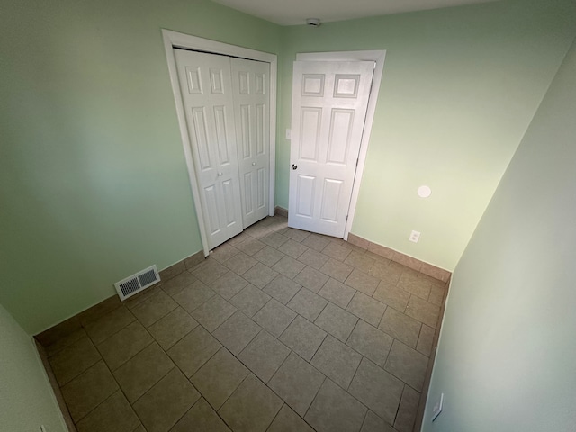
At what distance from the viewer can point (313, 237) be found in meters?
3.04

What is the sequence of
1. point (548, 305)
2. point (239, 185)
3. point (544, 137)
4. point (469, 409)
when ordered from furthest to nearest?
point (239, 185) > point (544, 137) > point (469, 409) > point (548, 305)

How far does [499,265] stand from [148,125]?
7.87ft

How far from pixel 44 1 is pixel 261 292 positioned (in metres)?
2.34

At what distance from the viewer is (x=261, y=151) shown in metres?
2.91

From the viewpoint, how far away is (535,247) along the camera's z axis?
834 millimetres

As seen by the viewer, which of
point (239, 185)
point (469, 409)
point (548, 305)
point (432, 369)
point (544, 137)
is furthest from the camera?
point (239, 185)

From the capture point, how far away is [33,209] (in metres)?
1.38

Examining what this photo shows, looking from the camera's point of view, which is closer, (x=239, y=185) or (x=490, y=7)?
(x=490, y=7)

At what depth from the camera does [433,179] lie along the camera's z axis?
2.16 metres

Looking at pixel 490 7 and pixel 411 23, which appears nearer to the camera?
pixel 490 7

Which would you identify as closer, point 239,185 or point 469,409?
point 469,409

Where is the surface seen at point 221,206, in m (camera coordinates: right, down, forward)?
(-0.77, -0.11, 2.62)

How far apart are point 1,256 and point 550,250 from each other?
104 inches

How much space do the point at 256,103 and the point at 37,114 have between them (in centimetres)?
184

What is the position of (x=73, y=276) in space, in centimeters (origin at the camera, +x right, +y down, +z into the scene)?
(-158, 45, 166)

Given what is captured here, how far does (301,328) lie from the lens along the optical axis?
185 centimetres

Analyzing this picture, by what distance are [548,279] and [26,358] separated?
2.36 meters

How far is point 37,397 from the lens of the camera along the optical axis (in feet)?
3.44

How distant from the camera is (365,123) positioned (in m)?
2.31

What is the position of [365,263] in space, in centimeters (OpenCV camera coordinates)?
(90, 55, 260)

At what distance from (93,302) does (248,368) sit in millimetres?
1365

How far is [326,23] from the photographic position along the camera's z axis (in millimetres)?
2189
